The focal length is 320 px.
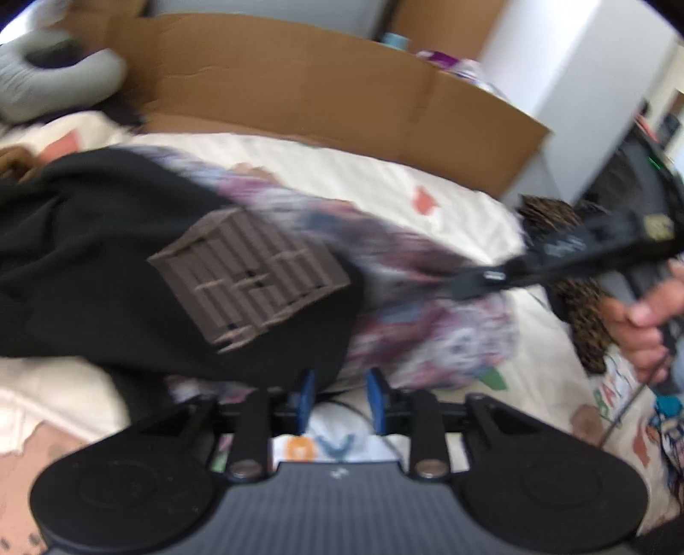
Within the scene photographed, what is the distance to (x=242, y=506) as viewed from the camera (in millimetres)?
47

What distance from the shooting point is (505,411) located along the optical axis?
0.08 m

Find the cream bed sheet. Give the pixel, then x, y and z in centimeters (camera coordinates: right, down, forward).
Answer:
(385,179), at (7.3, -19.6, 47.5)

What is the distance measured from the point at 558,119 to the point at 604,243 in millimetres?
510

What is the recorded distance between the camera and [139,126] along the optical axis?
409mm

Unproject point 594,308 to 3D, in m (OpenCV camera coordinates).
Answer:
(0.402, 0.013, 0.375)

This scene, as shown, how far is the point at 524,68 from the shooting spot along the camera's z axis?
0.43 metres

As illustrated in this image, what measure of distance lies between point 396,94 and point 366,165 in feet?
0.46

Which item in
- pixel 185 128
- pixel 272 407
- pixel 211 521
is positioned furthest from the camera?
pixel 185 128

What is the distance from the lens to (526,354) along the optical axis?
333mm

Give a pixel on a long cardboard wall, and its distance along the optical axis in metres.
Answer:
(321, 85), 0.442 metres

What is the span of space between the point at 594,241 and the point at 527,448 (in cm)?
12.7

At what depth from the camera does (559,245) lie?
0.438ft

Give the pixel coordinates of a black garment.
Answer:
(107, 256)

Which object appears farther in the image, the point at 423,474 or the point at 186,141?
the point at 186,141

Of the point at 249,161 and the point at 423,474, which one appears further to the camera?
the point at 249,161

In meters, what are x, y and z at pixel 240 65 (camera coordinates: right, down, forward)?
(-0.176, -0.414, 0.414)

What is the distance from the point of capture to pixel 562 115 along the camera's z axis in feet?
1.31

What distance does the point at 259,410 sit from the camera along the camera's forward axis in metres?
0.08

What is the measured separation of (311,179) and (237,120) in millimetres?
247
